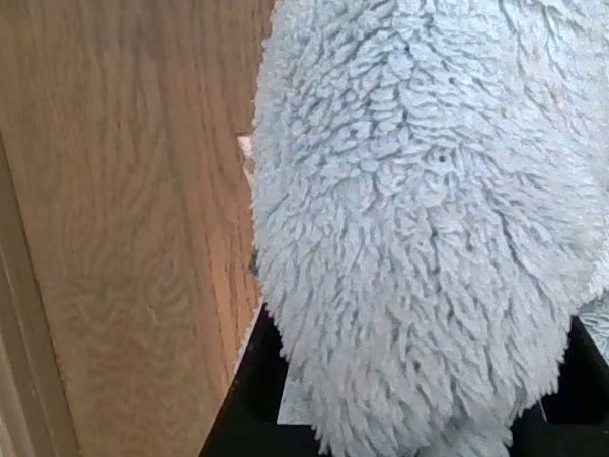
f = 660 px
(1) Using depth, how far is the surface at (135, 197) from the surface at (138, 424) (millimetres)?
Solution: 210
(2) Checking: how far is the surface at (69, 225) from my camera right now (millimetres)?
Solution: 507
(3) When you look at this photo, can you tell me which of the two, the surface at (135, 197) or the surface at (138, 424), is positioned farther away from the camera that took it?
Solution: surface at (138, 424)
(4) Report the depth value at the surface at (82, 362). Use millimetres.
Solution: 554
(5) So how far away from us is the surface at (75, 8) in this picture (millimetres)?
Solution: 448
(6) What distance separates the surface at (111, 234) from the camera (millimetres)?
Solution: 509
